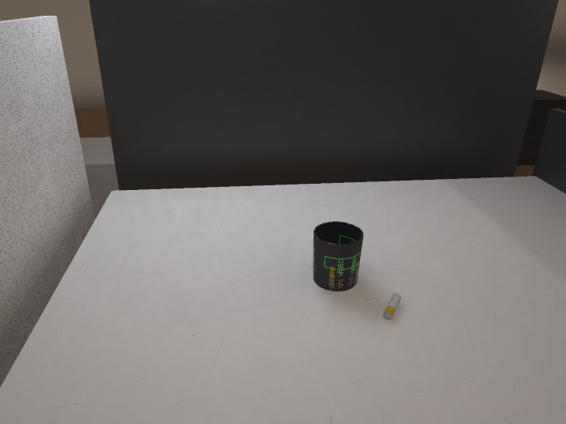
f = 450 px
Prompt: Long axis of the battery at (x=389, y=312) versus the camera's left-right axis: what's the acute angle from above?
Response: 63°

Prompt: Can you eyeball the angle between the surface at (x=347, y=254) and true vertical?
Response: 2°

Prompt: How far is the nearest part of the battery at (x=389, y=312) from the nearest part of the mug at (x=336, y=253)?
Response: 6 cm

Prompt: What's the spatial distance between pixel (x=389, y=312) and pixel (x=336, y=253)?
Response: 11 cm

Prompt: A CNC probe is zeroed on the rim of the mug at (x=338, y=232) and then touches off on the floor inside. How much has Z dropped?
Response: 8 cm

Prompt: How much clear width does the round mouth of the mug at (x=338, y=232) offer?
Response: 7 cm

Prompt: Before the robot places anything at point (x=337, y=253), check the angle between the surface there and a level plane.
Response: 88°

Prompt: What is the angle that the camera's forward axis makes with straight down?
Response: 64°

